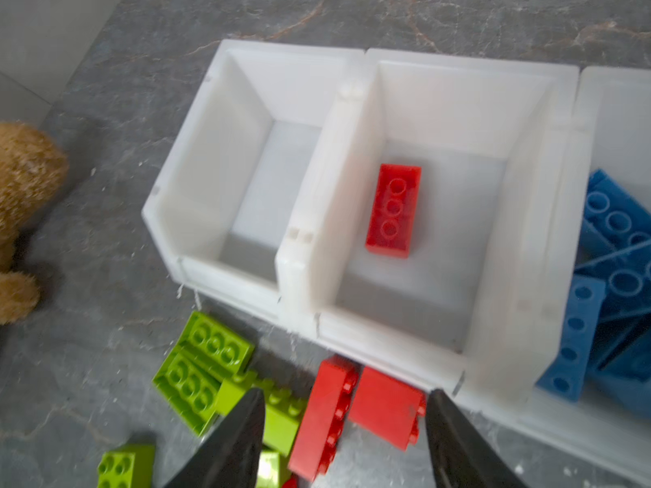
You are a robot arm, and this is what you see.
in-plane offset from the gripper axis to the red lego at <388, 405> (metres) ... right by 0.03 / down by 0.07
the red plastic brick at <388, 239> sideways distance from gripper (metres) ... right by 0.03
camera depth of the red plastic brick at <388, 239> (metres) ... 0.20
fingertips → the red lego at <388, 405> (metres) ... 0.09
